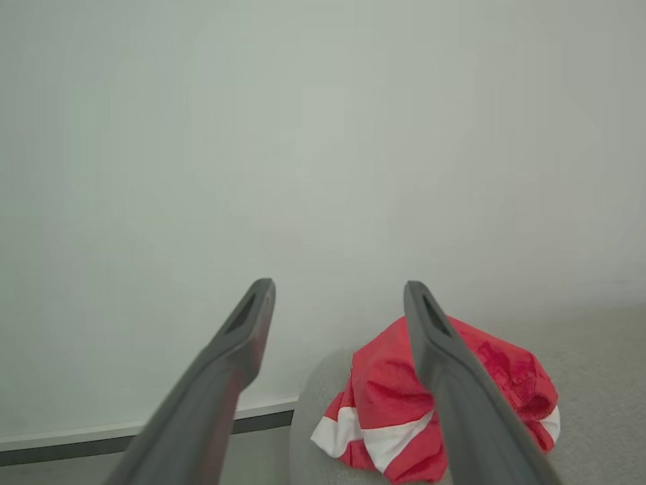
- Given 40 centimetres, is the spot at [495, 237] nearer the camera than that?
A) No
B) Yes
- A
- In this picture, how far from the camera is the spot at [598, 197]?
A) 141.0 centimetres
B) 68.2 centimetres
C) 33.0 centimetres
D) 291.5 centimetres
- B
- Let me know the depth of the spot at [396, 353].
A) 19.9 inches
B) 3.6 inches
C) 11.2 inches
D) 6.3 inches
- C
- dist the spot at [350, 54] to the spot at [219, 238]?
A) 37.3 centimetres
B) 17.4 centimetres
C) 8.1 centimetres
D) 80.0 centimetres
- A
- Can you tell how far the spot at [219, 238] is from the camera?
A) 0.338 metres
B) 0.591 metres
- B
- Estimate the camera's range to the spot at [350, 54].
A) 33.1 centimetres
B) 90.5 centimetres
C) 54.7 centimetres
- C
